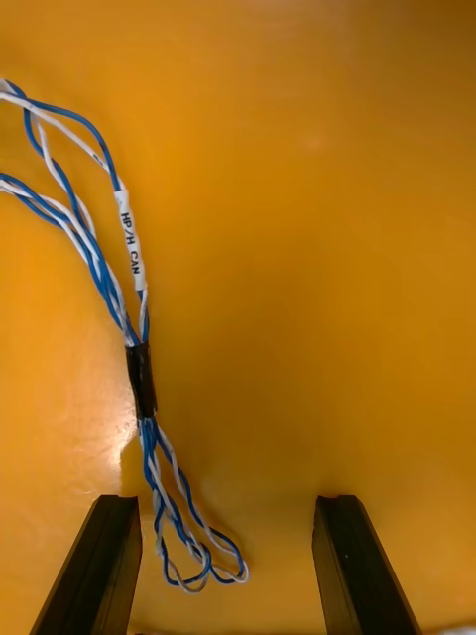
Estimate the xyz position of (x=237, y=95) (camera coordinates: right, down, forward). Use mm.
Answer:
(2, -42, 74)

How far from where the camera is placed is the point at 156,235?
8.4 cm

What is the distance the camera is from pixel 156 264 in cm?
8.6

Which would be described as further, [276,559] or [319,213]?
[276,559]

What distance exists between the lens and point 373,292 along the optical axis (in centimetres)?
8.3

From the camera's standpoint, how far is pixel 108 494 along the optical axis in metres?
0.109

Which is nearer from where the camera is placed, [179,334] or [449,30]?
[449,30]

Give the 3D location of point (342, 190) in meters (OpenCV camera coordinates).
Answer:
(0.023, -0.025, 0.078)

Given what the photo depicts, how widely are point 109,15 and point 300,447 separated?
0.101 metres

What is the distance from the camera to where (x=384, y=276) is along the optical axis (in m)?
0.082

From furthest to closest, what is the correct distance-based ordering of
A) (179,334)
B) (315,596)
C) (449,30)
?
1. (315,596)
2. (179,334)
3. (449,30)

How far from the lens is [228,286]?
0.087 meters

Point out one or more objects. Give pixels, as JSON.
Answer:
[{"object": "cable", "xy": [134, 298]}]

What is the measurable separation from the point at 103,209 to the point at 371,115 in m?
0.056

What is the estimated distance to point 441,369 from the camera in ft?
0.284

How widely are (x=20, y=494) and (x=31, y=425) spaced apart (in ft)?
0.083

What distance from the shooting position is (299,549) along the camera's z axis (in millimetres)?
107

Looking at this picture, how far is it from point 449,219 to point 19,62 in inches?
3.56
